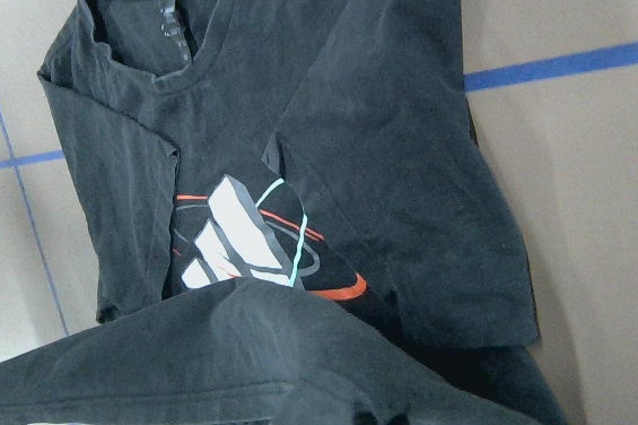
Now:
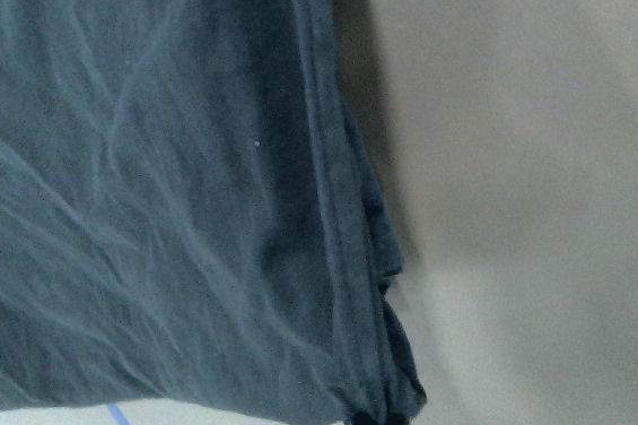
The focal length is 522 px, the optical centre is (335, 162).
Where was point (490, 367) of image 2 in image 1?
out of view
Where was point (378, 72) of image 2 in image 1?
[541, 252]
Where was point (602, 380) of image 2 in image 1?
out of view
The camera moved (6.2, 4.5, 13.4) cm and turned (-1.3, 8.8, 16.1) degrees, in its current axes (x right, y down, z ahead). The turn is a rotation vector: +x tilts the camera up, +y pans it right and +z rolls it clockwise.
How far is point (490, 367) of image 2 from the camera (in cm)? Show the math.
Same point in image 1: out of view, so can't triangulate
Depth by eye ≈ 19.7 cm
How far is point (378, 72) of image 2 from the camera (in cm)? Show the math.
Same point in image 1: (541, 252)
Lens distortion: small
Without the rotation = (541, 252) rotated by (1.3, -8.8, -16.1) degrees = (468, 189)
Parallax in y = 189 − 72 = 117 px
Pixels from centre = 189 − 162 = 27 px
Depth = (focal length × move down − pixels from centre × move ahead) / parallax = (522 × 4.5 − 27 × 13.4) / 117 = (2349 − 361.8) / 117 = 1987.2 / 117 = 17.0 cm
